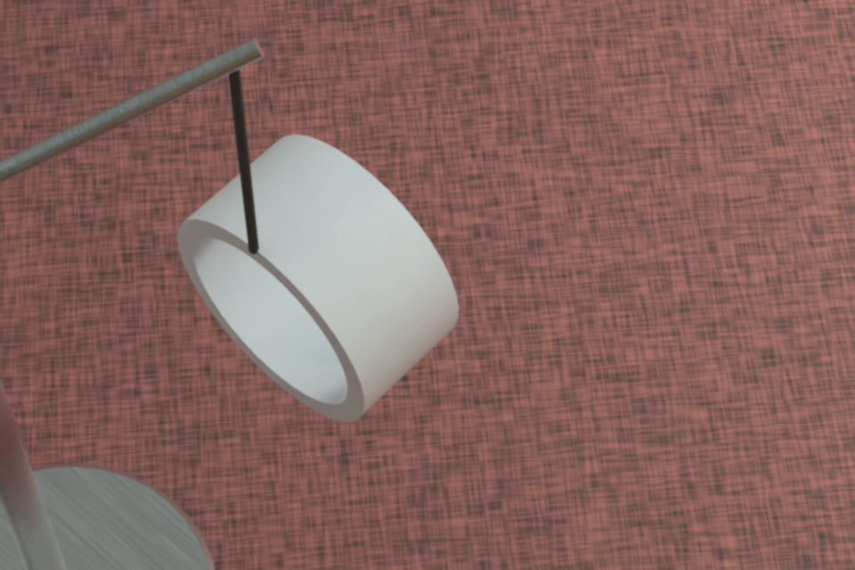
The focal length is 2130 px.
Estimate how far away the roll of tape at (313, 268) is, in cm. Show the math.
Physical size ≈ 9.0 cm
Edges: (231, 180), (408, 370)
Size in pixels = √((408 − 231)² + (370 − 180)²) = 260 px
Distance = focal length × physical size ÷ size in pixels = 2130 × 9.0 ÷ 260 = 73.7 cm
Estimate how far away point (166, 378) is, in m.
0.97
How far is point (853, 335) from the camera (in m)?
0.99
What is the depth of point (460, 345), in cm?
98.3
